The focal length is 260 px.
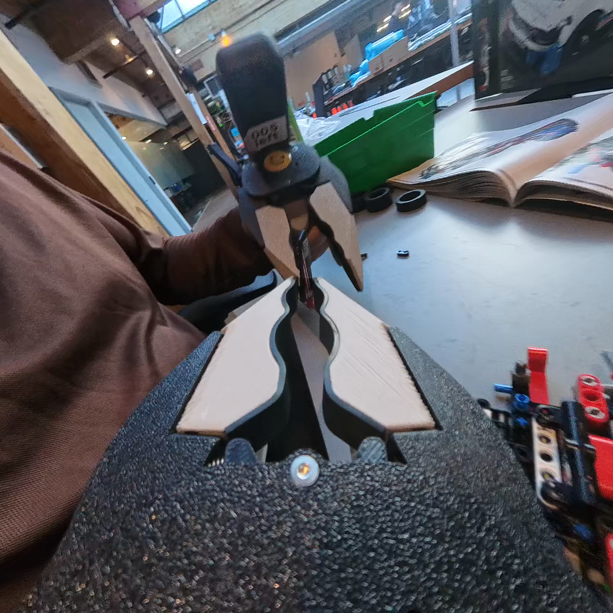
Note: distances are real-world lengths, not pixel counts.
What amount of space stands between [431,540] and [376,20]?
254.81 inches

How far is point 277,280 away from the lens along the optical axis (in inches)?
18.34

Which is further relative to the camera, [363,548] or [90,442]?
[90,442]

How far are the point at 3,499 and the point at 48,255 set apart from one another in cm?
18.7

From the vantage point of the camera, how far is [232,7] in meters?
4.971

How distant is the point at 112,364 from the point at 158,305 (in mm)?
114

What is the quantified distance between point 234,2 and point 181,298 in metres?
7.488

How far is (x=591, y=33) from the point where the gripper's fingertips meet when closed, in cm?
70.4

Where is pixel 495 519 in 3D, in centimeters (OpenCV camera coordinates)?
(3.6, 4.0, 4.8)

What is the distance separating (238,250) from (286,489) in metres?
0.332

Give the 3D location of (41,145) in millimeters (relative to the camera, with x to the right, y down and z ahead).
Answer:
(-679, -414, 660)

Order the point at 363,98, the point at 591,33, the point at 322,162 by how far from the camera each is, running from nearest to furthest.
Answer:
the point at 322,162 < the point at 591,33 < the point at 363,98

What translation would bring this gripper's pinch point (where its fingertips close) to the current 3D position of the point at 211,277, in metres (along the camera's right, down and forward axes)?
(-0.142, -0.029, 0.230)

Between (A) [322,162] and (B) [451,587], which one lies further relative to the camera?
(A) [322,162]

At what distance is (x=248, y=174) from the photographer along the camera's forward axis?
238mm

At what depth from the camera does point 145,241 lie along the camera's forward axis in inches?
14.82

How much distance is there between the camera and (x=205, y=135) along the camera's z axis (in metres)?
4.523

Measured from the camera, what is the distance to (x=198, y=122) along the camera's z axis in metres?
4.398

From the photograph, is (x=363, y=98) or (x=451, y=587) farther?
(x=363, y=98)

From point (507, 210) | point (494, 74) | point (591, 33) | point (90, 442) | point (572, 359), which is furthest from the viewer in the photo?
point (494, 74)

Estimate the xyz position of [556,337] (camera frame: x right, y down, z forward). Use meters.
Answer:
(0.163, 0.021, 0.168)

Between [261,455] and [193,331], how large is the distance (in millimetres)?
190

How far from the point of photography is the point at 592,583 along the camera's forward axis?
0.093 metres

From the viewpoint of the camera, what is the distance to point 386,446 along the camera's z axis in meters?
0.062

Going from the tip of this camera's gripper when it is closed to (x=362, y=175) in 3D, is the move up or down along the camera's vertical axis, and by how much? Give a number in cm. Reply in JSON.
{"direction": "up", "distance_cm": 22.7}

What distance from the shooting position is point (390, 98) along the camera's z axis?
3.075 feet

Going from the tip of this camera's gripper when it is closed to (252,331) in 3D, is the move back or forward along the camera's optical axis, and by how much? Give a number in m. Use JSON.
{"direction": "back", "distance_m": 0.057}
